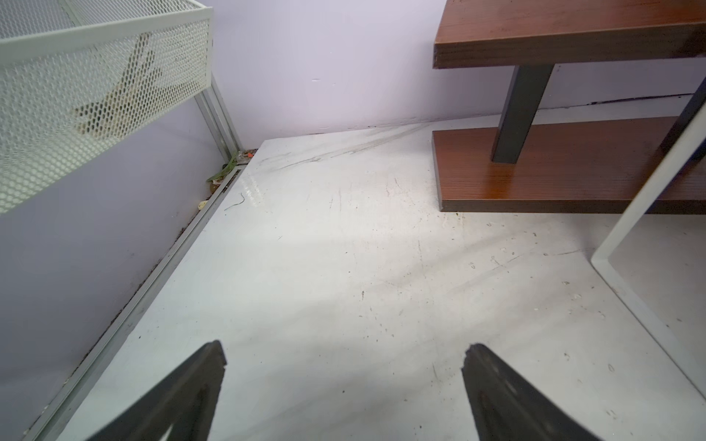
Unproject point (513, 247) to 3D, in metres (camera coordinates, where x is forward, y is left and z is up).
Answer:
(0.219, -0.147, -0.025)

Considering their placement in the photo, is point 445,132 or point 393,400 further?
point 445,132

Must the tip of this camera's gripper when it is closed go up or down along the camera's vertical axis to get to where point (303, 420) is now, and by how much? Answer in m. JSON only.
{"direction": "down", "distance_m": 0.068}

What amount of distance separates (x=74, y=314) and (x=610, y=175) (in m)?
0.535

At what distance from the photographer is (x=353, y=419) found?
0.496 feet

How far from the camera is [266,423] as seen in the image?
15.7 cm

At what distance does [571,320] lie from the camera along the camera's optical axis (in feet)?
0.559

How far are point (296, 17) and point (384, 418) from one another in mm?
440

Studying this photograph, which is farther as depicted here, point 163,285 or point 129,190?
point 129,190

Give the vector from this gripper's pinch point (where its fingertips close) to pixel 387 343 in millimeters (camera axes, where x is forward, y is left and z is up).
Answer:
(84, -29, -35)

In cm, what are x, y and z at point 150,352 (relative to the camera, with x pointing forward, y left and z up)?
(20.5, 16.2, -10.5)

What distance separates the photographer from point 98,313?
25.7 cm

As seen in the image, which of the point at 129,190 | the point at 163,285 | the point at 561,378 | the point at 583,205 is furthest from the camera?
the point at 129,190

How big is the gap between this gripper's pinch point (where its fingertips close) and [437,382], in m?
0.098

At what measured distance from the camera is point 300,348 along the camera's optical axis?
18.7cm

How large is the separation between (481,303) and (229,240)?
0.859 ft

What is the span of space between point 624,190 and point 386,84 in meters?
0.310

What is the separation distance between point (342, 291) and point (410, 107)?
325mm

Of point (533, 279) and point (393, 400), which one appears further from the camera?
point (533, 279)

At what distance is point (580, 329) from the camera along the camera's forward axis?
6.52 inches

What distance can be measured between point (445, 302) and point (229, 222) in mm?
261

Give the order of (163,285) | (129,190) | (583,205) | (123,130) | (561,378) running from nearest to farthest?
(561,378) < (123,130) < (583,205) < (163,285) < (129,190)

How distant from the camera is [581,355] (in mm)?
155

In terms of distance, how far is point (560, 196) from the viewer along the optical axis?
0.758 ft

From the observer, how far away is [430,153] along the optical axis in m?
0.347

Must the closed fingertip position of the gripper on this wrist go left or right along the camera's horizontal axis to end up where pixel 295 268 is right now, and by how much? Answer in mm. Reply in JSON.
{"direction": "left", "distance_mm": 51}

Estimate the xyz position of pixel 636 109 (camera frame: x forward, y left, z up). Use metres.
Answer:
(0.350, -0.408, 0.142)
